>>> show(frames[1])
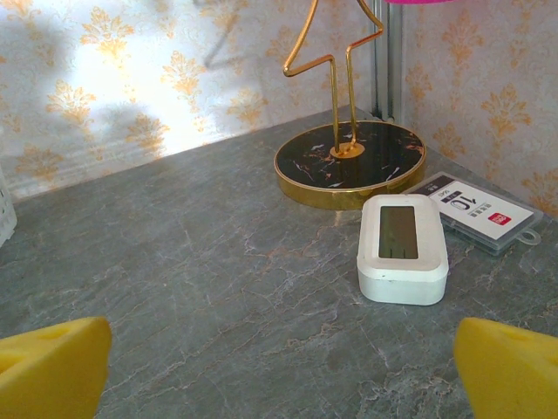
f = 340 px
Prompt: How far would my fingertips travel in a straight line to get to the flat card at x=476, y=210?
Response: Approximately 22.5 centimetres.

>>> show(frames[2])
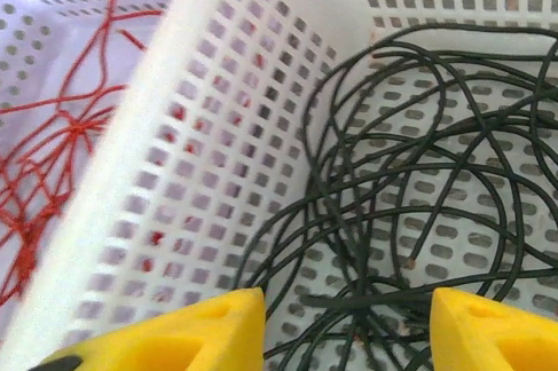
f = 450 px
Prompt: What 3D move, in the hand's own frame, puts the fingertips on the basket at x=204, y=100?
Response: Left by 6.3 centimetres, up by 0.3 centimetres and forward by 11.6 centimetres.

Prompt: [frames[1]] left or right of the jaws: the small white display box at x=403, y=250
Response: Right.

